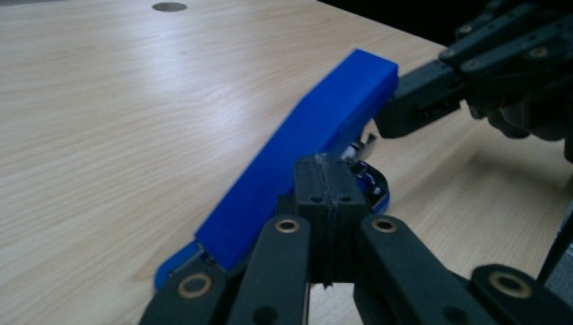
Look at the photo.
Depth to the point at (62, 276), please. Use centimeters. Looks like 13.4cm.
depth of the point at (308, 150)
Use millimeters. Somewhere near 107mm.
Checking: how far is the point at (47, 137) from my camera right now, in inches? Approximately 8.0in.
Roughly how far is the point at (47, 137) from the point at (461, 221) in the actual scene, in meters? Best guess: 0.279m.
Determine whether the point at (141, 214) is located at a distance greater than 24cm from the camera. no
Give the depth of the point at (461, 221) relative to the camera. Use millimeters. 176mm or so.
